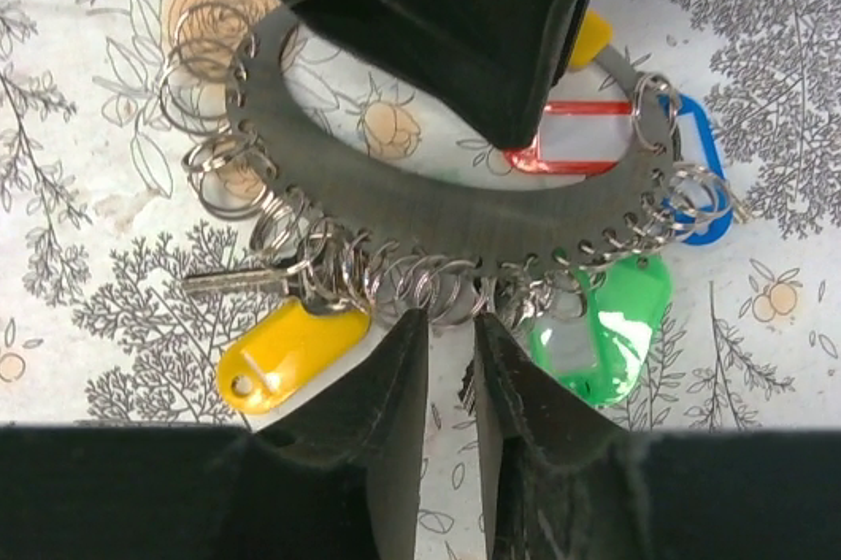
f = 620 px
1. The yellow tag at (294, 345), relative to the gripper: left side or right side?
left
2. The green tag at (597, 352), relative to the gripper: left side or right side?
right
3. How far past the fingertips, in the pointing direction, is the yellow tag at (294, 345), in cm?
1.0 centimetres
4. Tell me the distance between the camera and the green tag at (597, 352). Use cm.
18.8 centimetres
